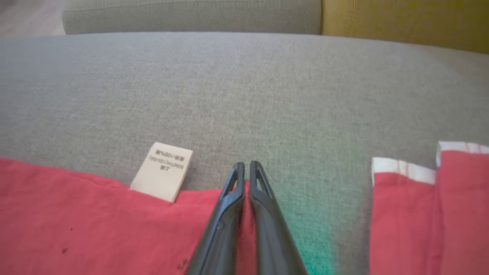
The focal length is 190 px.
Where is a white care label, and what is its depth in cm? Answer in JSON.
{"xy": [162, 170], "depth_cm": 11.3}
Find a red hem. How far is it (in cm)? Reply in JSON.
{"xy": [96, 214], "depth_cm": 10.3}
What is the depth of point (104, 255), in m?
0.09
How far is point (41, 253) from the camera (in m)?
0.09
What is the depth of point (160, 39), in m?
0.21
